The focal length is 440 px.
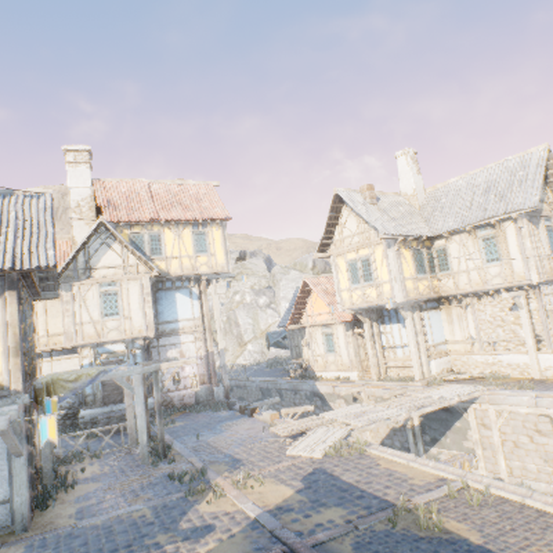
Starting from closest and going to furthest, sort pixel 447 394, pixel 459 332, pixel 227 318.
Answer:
1. pixel 447 394
2. pixel 459 332
3. pixel 227 318

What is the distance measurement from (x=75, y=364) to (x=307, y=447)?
1426cm

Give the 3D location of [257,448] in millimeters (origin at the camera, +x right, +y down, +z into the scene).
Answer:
(-608, 5388, 14060)

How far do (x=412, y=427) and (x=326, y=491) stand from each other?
1157cm

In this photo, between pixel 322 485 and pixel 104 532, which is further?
pixel 322 485

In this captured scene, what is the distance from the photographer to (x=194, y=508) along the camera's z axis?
32.7 ft

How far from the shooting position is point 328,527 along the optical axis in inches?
326

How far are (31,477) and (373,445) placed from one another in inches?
351

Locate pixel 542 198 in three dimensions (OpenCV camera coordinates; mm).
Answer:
(12234, -3632, 20623)

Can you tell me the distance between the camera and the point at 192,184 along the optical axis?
87.7 feet

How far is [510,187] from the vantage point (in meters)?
20.0

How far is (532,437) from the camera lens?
638 inches

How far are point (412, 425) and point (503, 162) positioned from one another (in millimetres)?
13088

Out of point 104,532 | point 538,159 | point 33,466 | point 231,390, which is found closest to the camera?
point 104,532

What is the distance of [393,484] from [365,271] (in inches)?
522

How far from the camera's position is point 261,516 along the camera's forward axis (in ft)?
29.4

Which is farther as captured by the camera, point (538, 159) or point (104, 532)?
point (538, 159)

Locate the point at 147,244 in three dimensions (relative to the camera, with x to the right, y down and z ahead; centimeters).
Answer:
(-681, -173, 2301)

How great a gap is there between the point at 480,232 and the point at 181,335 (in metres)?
15.7

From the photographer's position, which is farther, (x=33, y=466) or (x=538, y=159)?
(x=538, y=159)

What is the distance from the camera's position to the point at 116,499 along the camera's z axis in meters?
11.1

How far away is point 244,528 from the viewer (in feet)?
28.3

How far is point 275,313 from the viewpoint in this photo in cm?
5743
